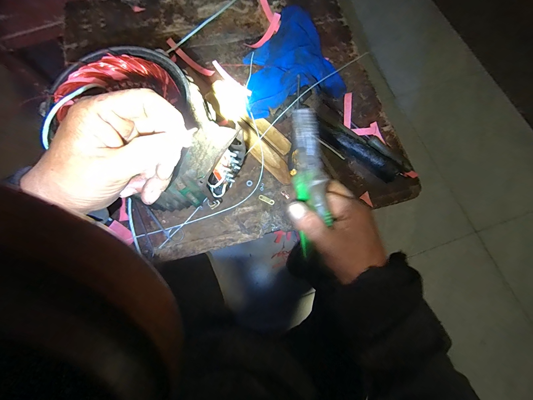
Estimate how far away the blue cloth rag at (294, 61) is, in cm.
56.8
